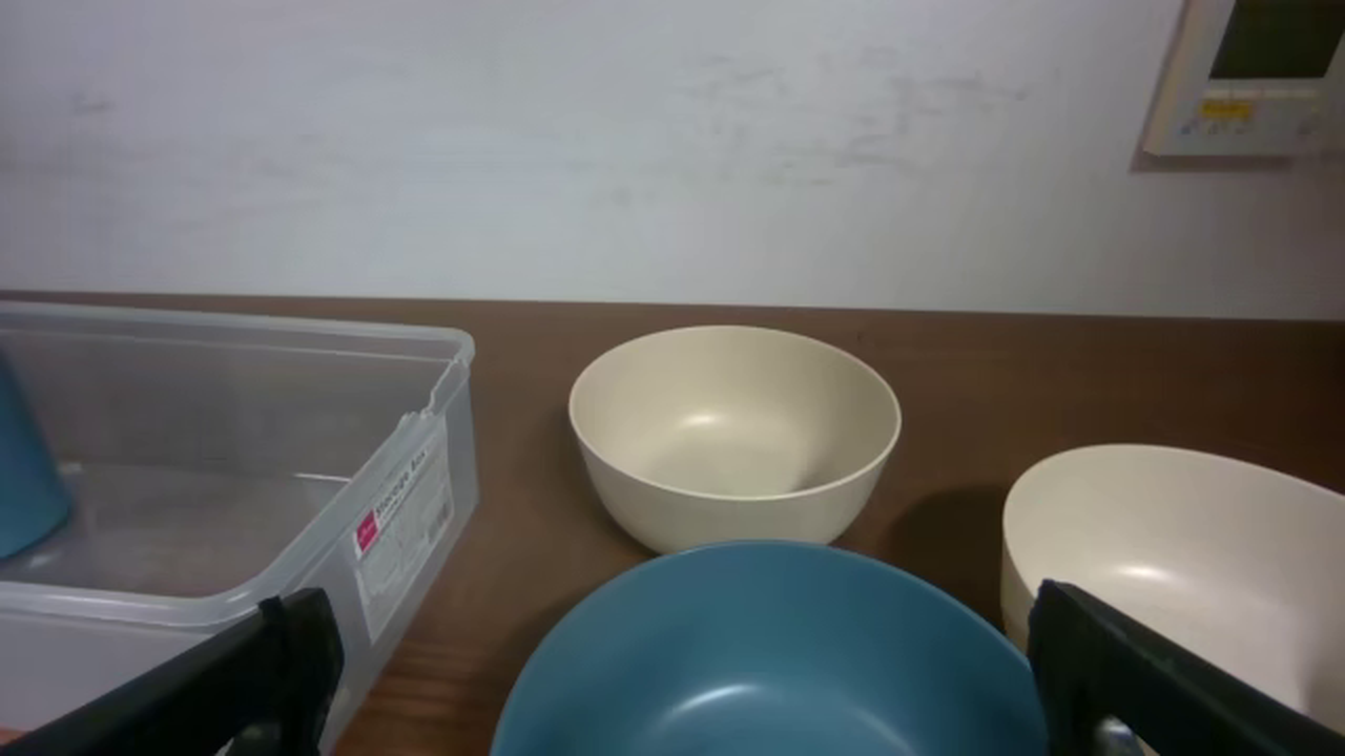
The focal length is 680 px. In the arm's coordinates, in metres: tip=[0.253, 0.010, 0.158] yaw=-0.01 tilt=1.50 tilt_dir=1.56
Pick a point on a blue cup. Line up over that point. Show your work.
Blue cup: at (34, 496)
Spot straight below the gripper: below the image
Error right in the image ≈ -0.338 m
Error up in the image ≈ 0.214 m
Image right, in the arm's axes = (cos(yaw), sin(yaw)) = (cos(-0.01), sin(-0.01)) = (1.000, -0.010)
Image up, in the arm's axes = (-sin(yaw), cos(yaw)) = (0.010, 1.000)
Move = error right × image right + error up × image up = -0.338 × (1.000, -0.010) + 0.214 × (0.010, 1.000) = (-0.336, 0.217) m
Target = tip + move = (0.253, 0.010) + (-0.336, 0.217) = (-0.083, 0.227) m
Length of the move = √((-0.336)² + 0.217²) = 0.400 m
Lined up before moving (within 0.02 m)? 0.400 ≥ 0.02, so no
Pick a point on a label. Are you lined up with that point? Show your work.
Label: at (404, 523)
Spot straight below the gripper: below the image
Error right in the image ≈ -0.111 m
Error up in the image ≈ 0.151 m
Image right, in the arm's axes = (cos(yaw), sin(yaw)) = (cos(-0.01), sin(-0.01)) = (1.000, -0.010)
Image up, in the arm's axes = (-sin(yaw), cos(yaw)) = (0.010, 1.000)
Move = error right × image right + error up × image up = -0.111 × (1.000, -0.010) + 0.151 × (0.010, 1.000) = (-0.109, 0.152) m
Target = tip + move = (0.253, 0.010) + (-0.109, 0.152) = (0.144, 0.162) m
Length of the move = √((-0.109)² + 0.152²) = 0.187 m
Lined up (within 0.02 m)? 0.187 ≥ 0.02, so no
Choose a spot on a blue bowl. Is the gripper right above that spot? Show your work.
Blue bowl: at (763, 647)
Spot straight below the gripper: below the image
Error right in the image ≈ 0.036 m
Error up in the image ≈ 0.113 m
Image right, in the arm's axes = (cos(yaw), sin(yaw)) = (cos(-0.01), sin(-0.01)) = (1.000, -0.010)
Image up, in the arm's axes = (-sin(yaw), cos(yaw)) = (0.010, 1.000)
Move = error right × image right + error up × image up = 0.036 × (1.000, -0.010) + 0.113 × (0.010, 1.000) = (0.037, 0.113) m
Target = tip + move = (0.253, 0.010) + (0.037, 0.113) = (0.290, 0.123) m
Length of the move = √(0.037² + 0.113²) = 0.119 m
Lined up (within 0.02 m)? 0.119 ≥ 0.02, so no
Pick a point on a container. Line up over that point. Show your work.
Container: at (259, 437)
Spot straight below the gripper: below the image
Error right in the image ≈ -0.237 m
Error up in the image ≈ 0.255 m
Image right, in the arm's axes = (cos(yaw), sin(yaw)) = (cos(-0.01), sin(-0.01)) = (1.000, -0.010)
Image up, in the arm's axes = (-sin(yaw), cos(yaw)) = (0.010, 1.000)
Move = error right × image right + error up × image up = -0.237 × (1.000, -0.010) + 0.255 × (0.010, 1.000) = (-0.234, 0.257) m
Target = tip + move = (0.253, 0.010) + (-0.234, 0.257) = (0.019, 0.267) m
Length of the move = √((-0.234)² + 0.257²) = 0.348 m
Lined up before moving (within 0.02 m)? 0.348 ≥ 0.02, so no
